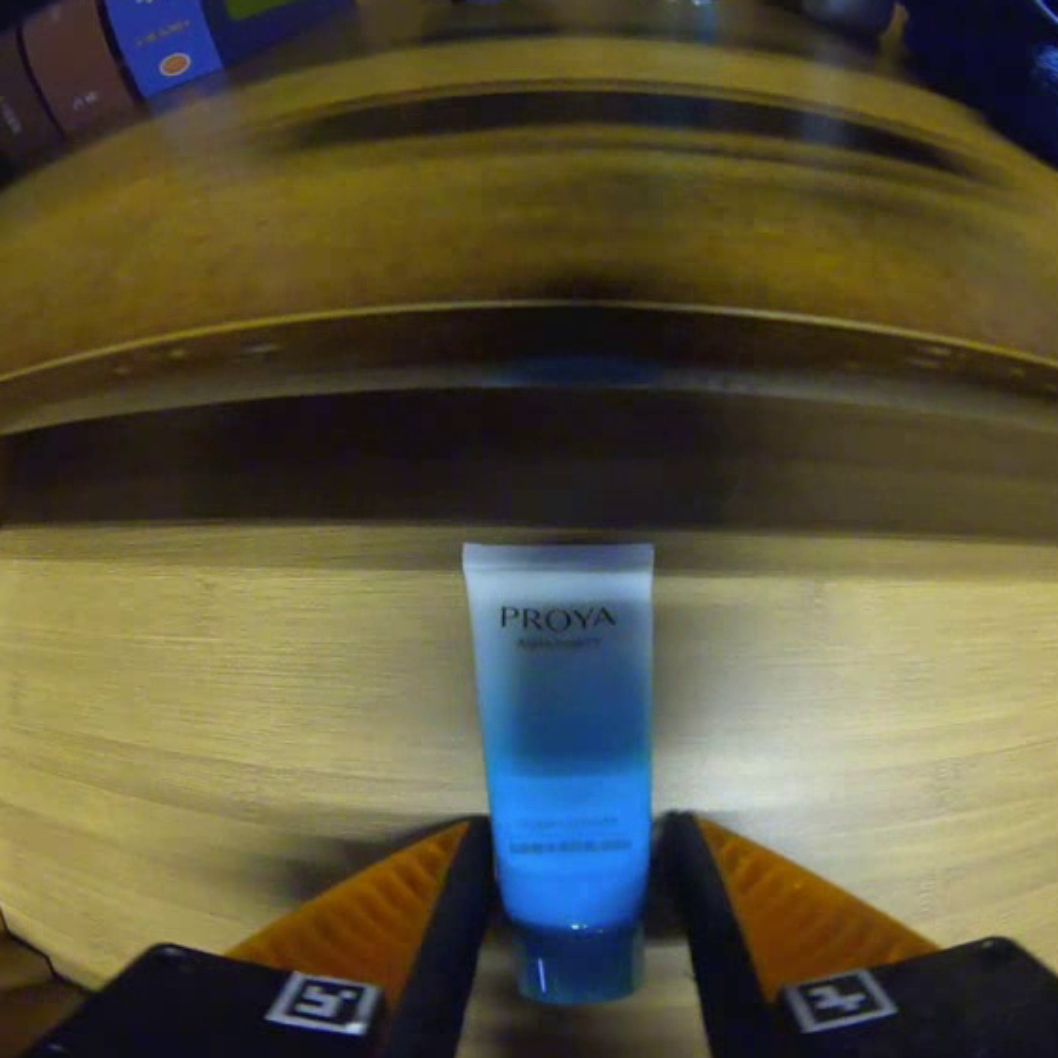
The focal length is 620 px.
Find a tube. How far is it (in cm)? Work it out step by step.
Pixel: (560, 735)
Opposite edges: (486, 773), (652, 773)
Size in the image = 652 - 486 = 166 px
Actual size ≈ 3.3 cm
Depth = focal length * actual size / size in the image = 620 * 3.3 / 166 = 12.3 cm
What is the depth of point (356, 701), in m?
0.137
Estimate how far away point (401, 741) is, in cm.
13.6
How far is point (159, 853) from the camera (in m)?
0.131
